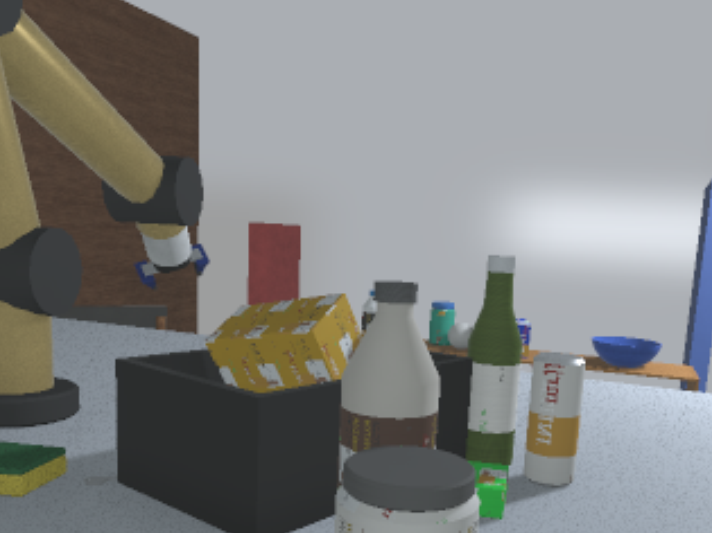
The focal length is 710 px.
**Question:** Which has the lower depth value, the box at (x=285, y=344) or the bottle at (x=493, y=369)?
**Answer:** The box.

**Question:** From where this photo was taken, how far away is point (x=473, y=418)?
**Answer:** 76.1 cm.

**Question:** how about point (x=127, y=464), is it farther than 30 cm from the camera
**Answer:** Yep.

